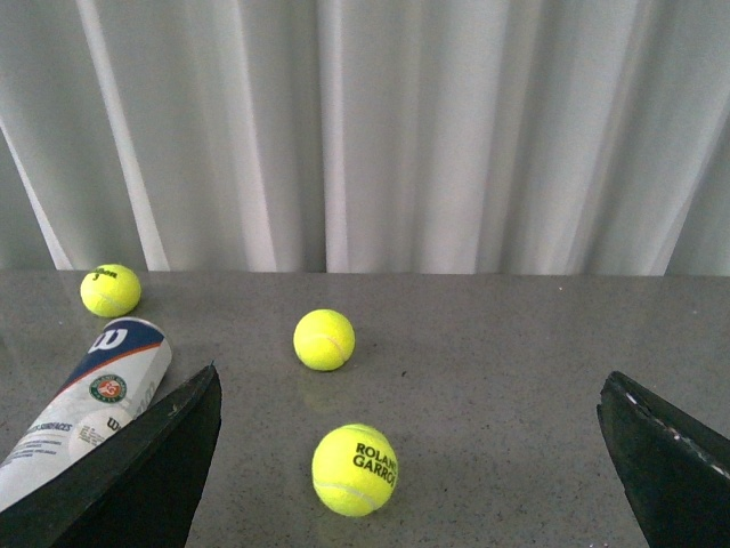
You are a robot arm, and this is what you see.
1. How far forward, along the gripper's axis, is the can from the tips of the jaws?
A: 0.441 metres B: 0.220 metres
B: 0.220 metres
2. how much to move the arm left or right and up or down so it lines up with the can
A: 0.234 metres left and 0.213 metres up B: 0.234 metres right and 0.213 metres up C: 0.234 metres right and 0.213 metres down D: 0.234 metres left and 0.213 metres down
D: 0.234 metres left and 0.213 metres down
